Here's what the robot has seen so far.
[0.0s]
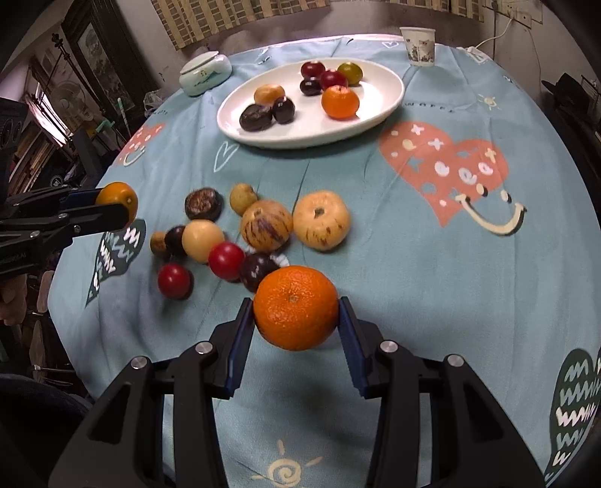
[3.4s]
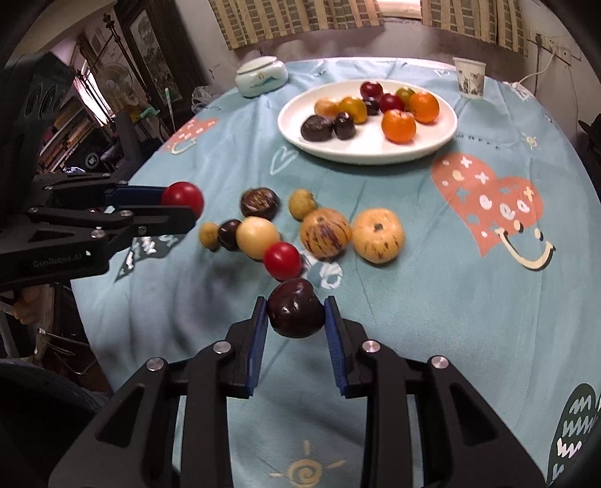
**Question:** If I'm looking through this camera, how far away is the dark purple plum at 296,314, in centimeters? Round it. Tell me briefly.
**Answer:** Looks like 11 centimeters.

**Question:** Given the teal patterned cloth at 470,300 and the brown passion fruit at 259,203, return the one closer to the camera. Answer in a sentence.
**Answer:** The teal patterned cloth is closest.

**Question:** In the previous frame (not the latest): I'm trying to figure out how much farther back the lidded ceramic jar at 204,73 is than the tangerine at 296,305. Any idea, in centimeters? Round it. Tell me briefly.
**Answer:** 28 centimeters more distance.

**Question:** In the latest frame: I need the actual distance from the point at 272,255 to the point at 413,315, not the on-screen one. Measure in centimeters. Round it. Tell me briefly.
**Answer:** ~12 centimeters

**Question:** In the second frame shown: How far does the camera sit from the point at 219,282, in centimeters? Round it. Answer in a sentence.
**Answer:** I'd say 21 centimeters.

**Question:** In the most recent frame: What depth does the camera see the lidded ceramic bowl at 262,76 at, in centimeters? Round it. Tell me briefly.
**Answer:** Roughly 43 centimeters from the viewpoint.

